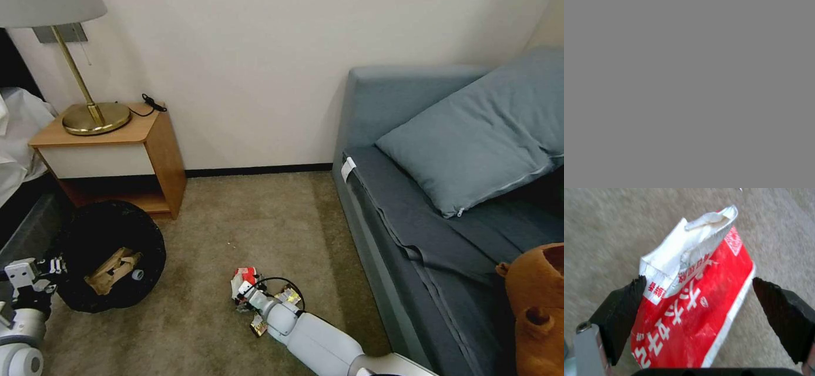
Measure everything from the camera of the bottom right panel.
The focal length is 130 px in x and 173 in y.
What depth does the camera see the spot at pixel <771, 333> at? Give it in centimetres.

Roughly 16cm.

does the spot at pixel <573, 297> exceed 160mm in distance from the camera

No.

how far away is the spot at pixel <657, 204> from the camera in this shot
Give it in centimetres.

Roughly 16cm.

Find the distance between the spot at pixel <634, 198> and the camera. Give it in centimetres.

Roughly 15cm.

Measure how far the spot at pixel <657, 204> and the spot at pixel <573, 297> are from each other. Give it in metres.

Roughly 0.11m.

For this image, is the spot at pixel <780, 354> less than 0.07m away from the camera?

No.

